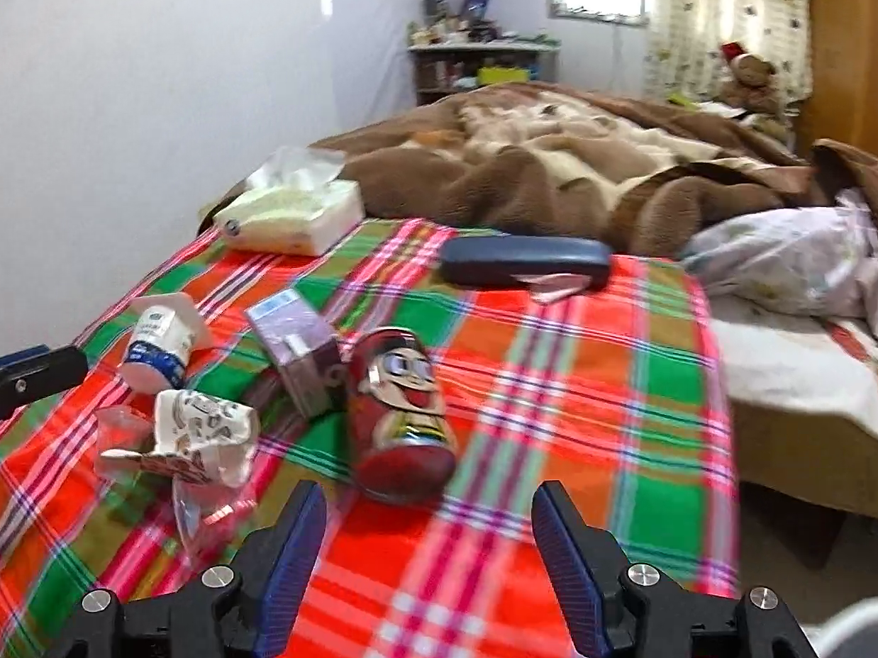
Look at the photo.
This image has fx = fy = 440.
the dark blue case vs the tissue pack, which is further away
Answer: the tissue pack
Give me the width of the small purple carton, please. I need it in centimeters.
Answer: 4 cm
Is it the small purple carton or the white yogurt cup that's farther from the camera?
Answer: the white yogurt cup
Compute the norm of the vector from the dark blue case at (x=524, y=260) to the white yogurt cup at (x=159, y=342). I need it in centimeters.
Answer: 29 cm
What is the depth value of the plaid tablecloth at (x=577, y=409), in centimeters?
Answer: 25 cm
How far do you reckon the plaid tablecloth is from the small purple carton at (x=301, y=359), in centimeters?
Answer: 16 cm
